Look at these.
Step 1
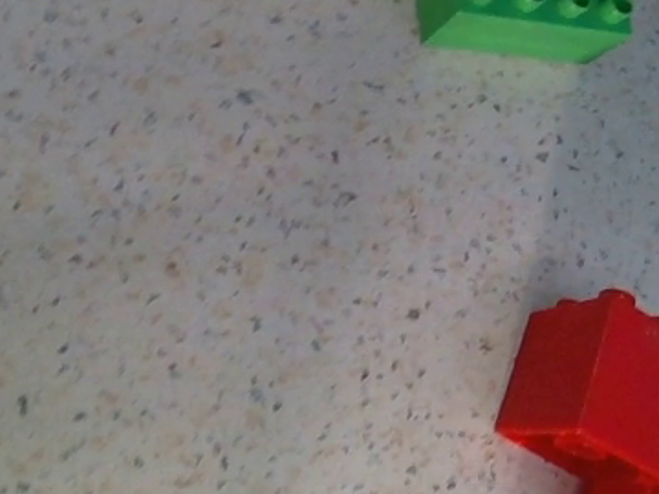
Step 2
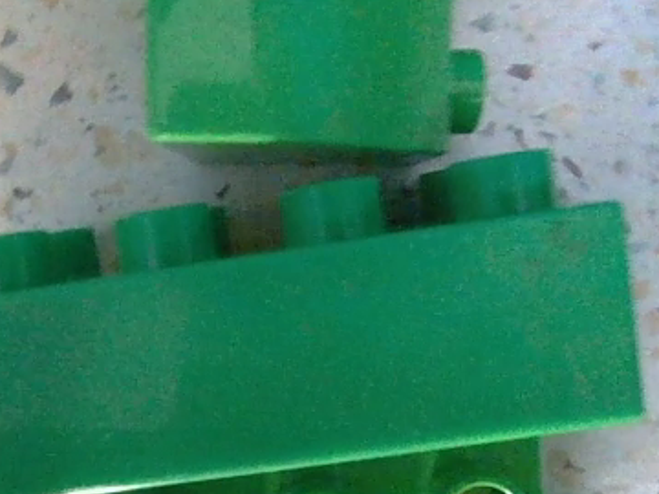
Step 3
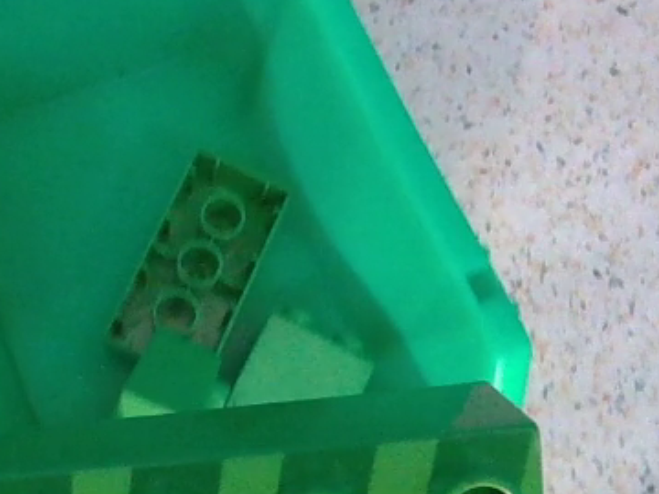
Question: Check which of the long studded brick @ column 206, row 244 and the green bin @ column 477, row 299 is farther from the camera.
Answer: Of the long studded brick @ column 206, row 244 and the green bin @ column 477, row 299, the more remote from the camera is the long studded brick.

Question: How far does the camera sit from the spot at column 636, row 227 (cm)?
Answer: The camera sees the spot at column 636, row 227 at a depth of 26.4 centimeters.

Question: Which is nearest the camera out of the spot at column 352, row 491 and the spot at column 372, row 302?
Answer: Between the spot at column 352, row 491 and the spot at column 372, row 302, the one that comes first in depth is the spot at column 352, row 491.

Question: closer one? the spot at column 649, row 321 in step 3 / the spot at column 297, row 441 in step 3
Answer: Of the spot at column 649, row 321 in step 3 and the spot at column 297, row 441 in step 3, the camera is closer to the spot at column 297, row 441 in step 3.

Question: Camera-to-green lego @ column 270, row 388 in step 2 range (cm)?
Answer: The depth of the green lego @ column 270, row 388 in step 2 is 6.1 centimeters.

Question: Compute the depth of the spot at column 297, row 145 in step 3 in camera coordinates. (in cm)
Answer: The spot at column 297, row 145 in step 3 sits 20.4 centimeters from the camera.

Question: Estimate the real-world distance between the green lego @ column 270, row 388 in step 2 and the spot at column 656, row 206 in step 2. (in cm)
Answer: The estimated distance from the spot at column 656, row 206 in step 2 to the green lego @ column 270, row 388 in step 2 is 5.9 centimeters.

